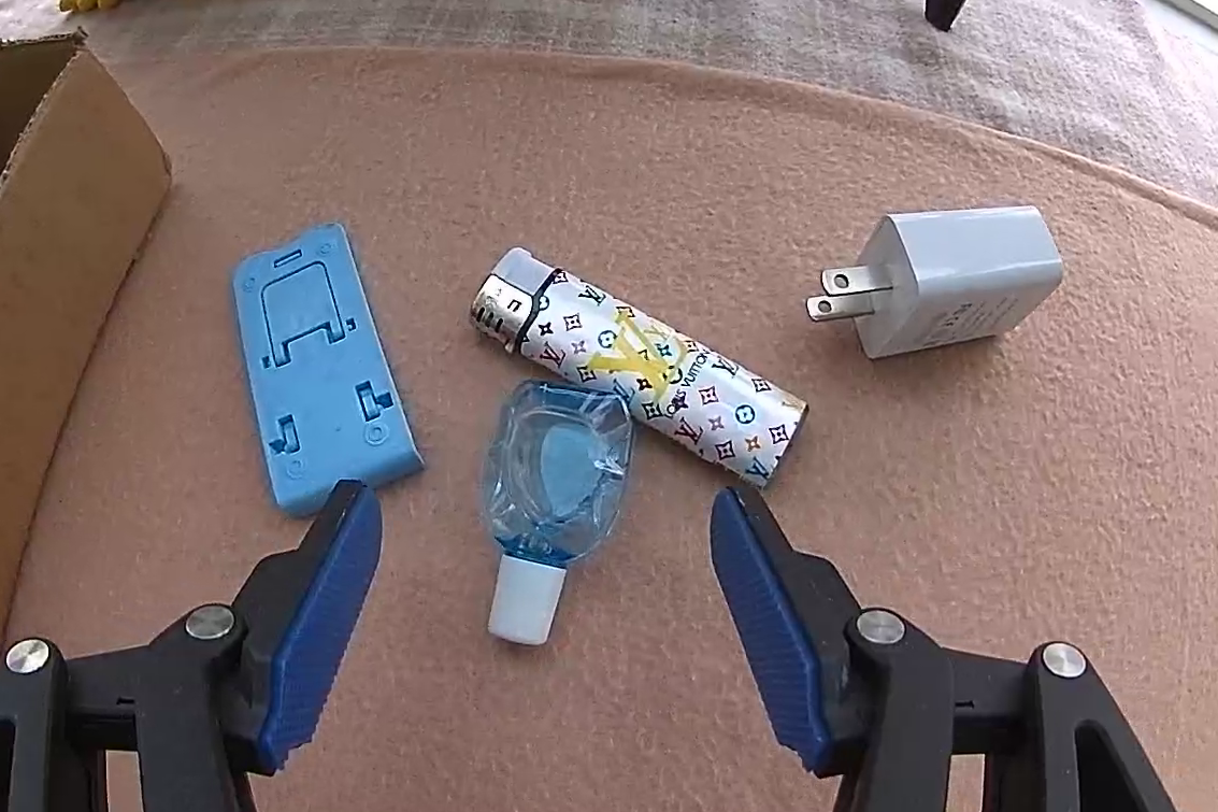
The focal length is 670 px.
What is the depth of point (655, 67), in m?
0.198
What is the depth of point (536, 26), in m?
0.221
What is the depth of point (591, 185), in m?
0.183
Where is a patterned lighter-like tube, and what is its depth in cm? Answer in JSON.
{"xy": [548, 314], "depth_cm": 15.4}
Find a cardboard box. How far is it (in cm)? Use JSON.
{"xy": [11, 183], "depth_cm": 12.5}
